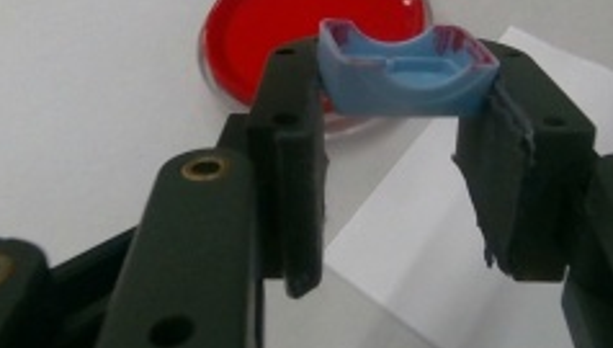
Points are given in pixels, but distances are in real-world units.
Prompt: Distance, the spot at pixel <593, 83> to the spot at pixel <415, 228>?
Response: about 7.6 centimetres

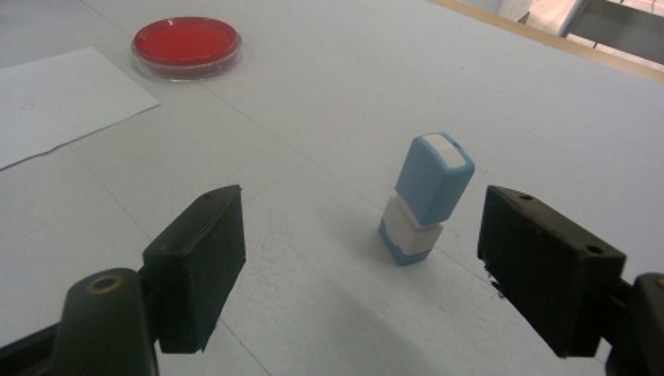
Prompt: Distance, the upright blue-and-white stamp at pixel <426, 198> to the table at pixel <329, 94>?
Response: about 14.7 centimetres

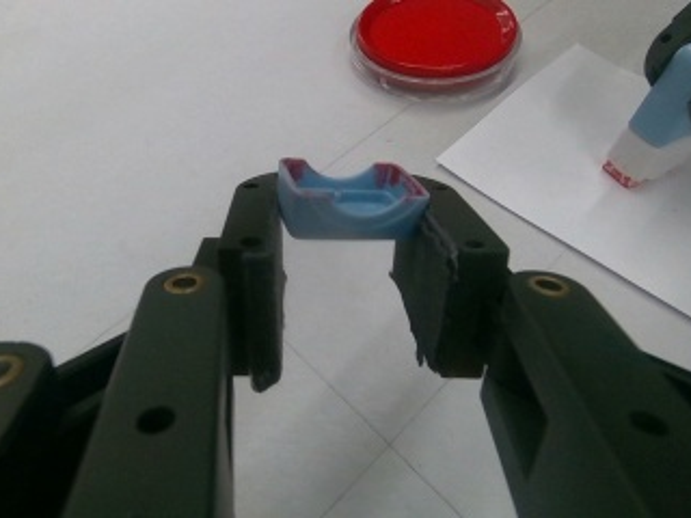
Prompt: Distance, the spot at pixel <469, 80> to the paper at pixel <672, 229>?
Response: about 9.9 centimetres

